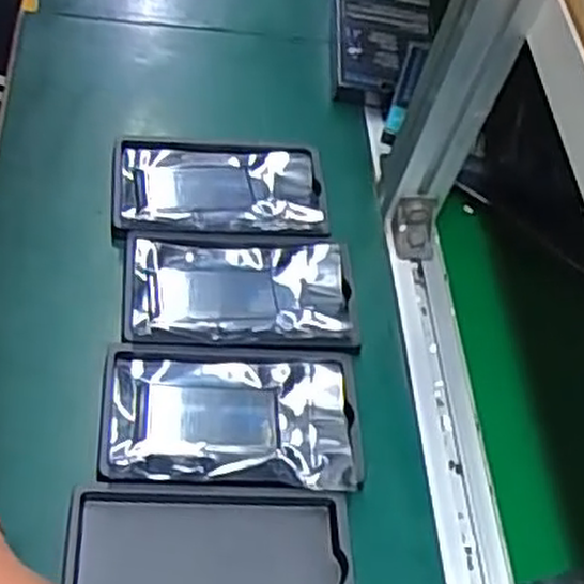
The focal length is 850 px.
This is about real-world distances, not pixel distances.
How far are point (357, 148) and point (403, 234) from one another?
0.342 ft

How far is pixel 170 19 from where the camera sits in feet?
2.419

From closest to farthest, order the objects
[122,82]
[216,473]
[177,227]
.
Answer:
[216,473] → [177,227] → [122,82]

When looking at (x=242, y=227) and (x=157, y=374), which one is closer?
(x=157, y=374)

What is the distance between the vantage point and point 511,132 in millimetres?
618

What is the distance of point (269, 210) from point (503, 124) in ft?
0.587

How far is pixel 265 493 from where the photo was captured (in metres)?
0.496

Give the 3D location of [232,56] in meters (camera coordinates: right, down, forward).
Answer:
(-0.051, -0.203, 0.727)

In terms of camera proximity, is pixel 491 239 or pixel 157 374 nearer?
pixel 157 374

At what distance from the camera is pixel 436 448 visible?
1.814 ft

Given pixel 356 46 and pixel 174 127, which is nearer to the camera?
pixel 174 127

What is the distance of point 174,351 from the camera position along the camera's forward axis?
542 mm

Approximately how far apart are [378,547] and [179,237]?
24.8 cm

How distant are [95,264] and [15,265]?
2.12 inches

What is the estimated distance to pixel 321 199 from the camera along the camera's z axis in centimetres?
64.2

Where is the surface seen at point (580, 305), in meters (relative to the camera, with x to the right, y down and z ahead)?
(0.227, 0.011, 0.684)

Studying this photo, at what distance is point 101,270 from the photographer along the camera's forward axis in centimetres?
58.0

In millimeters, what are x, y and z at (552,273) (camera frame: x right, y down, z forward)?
(205, -15, 681)

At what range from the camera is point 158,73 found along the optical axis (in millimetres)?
696

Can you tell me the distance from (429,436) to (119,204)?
268 millimetres

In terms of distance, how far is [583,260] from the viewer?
2.175 ft

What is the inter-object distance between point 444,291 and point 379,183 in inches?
4.01

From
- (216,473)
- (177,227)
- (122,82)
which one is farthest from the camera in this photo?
(122,82)
